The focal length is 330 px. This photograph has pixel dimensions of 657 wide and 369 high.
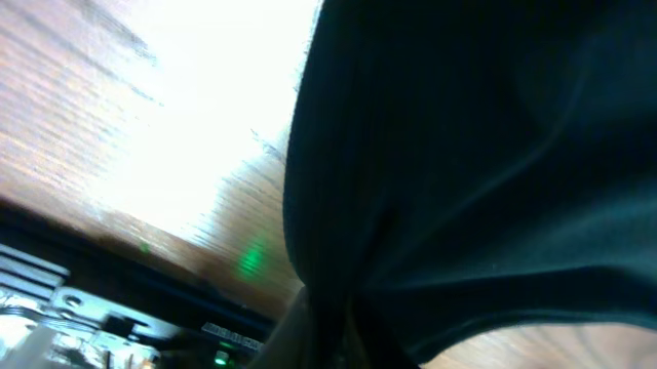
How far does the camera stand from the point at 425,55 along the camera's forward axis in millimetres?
110

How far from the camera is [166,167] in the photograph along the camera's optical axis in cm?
15.3

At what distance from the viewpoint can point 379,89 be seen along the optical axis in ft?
0.389

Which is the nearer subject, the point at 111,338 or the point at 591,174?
the point at 591,174

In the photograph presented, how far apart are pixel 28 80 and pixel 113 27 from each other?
47mm

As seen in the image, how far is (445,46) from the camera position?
0.108 m

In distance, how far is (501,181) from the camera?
143 mm

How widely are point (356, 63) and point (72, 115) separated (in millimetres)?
119

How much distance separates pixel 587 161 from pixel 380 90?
0.304 feet

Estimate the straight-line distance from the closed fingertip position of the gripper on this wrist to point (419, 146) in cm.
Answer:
7.2

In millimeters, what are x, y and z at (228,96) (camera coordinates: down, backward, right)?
(-34, -126, -39)

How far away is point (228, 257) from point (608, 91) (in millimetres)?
194

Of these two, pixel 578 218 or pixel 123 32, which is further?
pixel 578 218

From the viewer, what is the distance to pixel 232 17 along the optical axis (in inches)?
4.22

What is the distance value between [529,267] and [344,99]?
5.47 inches

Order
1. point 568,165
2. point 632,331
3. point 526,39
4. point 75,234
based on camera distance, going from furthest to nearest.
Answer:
point 632,331
point 75,234
point 568,165
point 526,39

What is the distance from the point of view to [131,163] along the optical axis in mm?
152

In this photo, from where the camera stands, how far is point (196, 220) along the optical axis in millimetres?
177

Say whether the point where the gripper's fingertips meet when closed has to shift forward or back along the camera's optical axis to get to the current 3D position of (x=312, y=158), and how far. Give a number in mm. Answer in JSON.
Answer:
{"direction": "forward", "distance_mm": 42}

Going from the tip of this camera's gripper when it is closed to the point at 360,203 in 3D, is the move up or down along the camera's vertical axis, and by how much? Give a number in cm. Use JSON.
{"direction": "up", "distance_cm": 2.5}

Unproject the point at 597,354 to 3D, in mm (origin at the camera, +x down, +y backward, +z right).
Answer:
(126, -245, 198)

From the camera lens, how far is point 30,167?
15.8 centimetres

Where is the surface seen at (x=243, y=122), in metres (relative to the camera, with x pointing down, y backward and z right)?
(-0.025, -0.134, -0.035)

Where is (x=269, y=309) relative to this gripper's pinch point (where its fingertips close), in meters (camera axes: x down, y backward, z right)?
(0.054, -0.141, -0.043)

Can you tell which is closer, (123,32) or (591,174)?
(123,32)

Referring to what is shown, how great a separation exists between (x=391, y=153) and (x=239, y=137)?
2.49 inches

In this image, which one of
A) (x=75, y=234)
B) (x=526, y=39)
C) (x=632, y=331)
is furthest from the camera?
(x=632, y=331)
